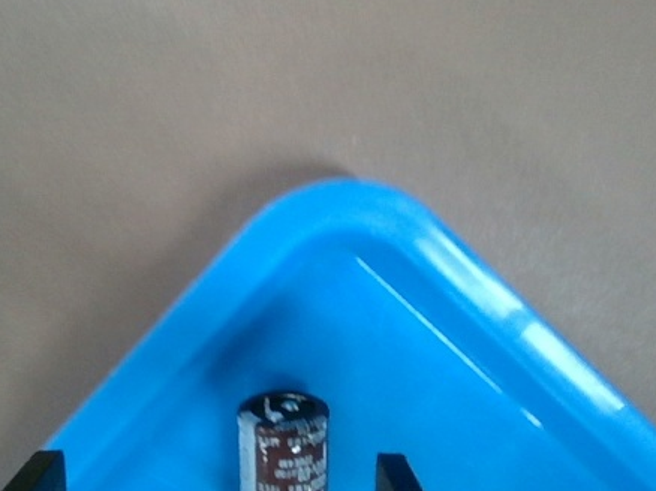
Would the tray at (432, 264) mostly fit inside a crop of the image's right half?
(A) no
(B) yes
B
Which of the image's two halves, right or left, should you print if you want the part of the tray at (432, 264) out of the print?
(A) left
(B) right
A
